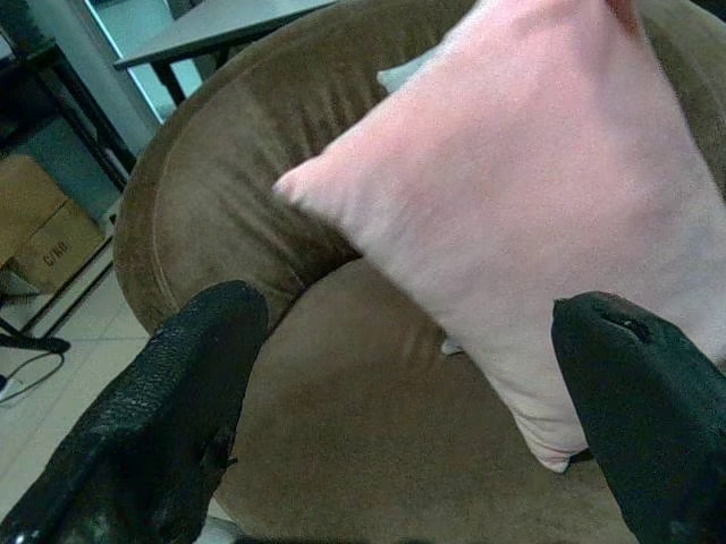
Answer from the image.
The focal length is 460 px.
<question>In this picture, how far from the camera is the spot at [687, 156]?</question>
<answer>roughly 34.0 cm</answer>
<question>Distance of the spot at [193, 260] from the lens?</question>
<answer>roughly 64.2 cm</answer>
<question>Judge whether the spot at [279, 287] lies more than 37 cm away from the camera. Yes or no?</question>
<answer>yes</answer>
